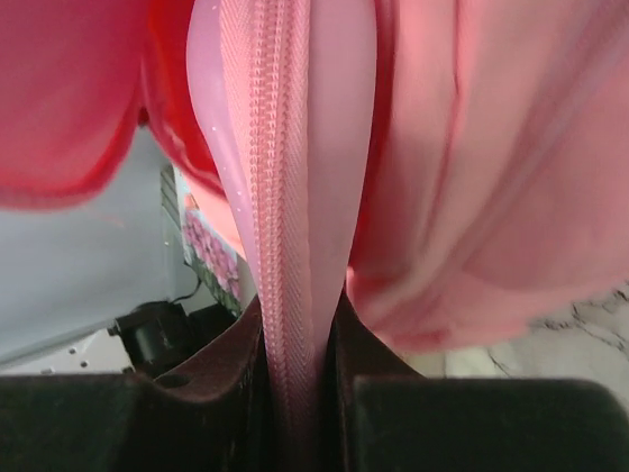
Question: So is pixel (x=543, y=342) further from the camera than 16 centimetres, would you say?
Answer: yes

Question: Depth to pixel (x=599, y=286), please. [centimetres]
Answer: 18 centimetres

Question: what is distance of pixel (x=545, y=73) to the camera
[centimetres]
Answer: 15 centimetres

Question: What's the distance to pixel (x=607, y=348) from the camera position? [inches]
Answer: 8 inches

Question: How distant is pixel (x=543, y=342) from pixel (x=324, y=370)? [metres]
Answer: 0.17 metres

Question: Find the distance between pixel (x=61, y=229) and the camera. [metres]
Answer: 0.66 metres

